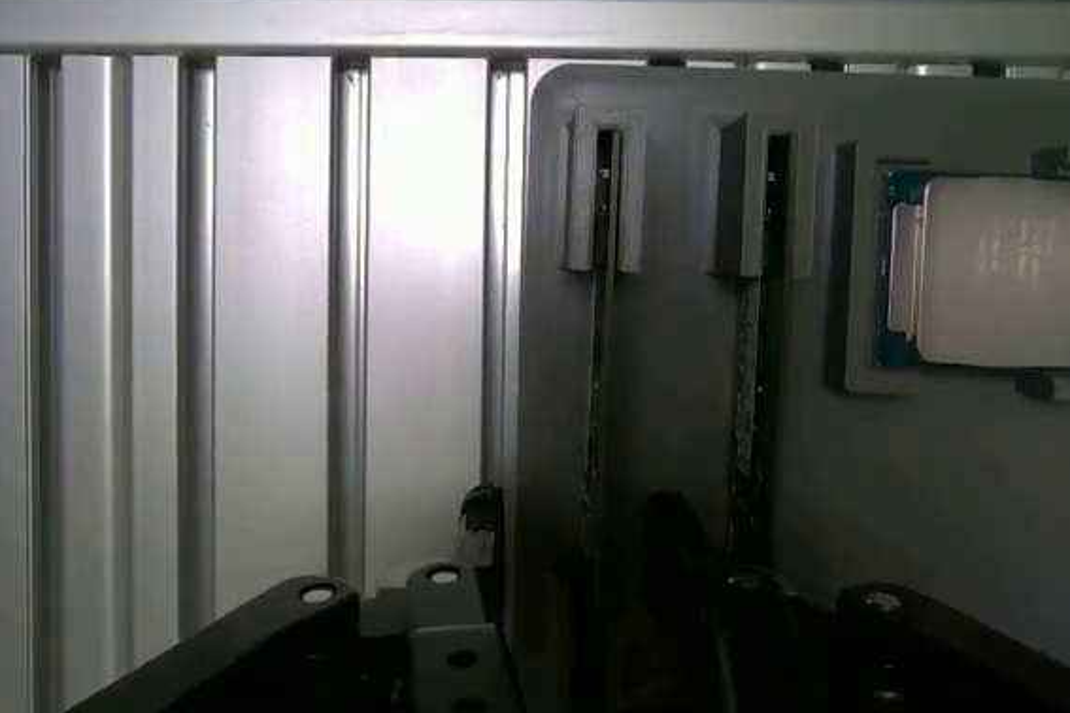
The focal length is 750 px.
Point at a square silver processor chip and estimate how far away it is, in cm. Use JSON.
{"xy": [1008, 270], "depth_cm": 16.3}
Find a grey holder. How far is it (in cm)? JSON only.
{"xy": [950, 502], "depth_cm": 17.7}
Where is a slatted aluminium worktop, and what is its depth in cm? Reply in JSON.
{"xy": [270, 295], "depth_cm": 18.8}
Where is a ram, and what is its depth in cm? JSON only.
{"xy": [601, 368], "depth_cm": 17.1}
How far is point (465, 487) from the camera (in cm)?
18.7
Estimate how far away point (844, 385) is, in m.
0.17
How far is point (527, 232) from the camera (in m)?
0.18
